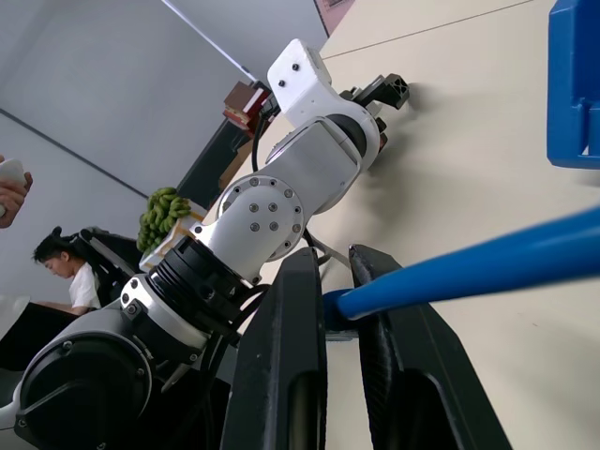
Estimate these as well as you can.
> Can you tell if the surface at (152, 378) is more than 10 cm away from the camera?
Options: Yes | No
Yes
> Can you tell if the surface at (192, 336) is more than 9 cm away from the camera?
Options: Yes | No
Yes
> Can you tell if the surface at (247, 350) is more than 10 cm away from the camera?
Options: Yes | No
No
> Can you tell if the surface at (240, 361) is more than 4 cm away from the camera?
Options: No | Yes
Yes
> Can you tell if the surface at (20, 428) is more than 10 cm away from the camera?
Options: Yes | No
Yes
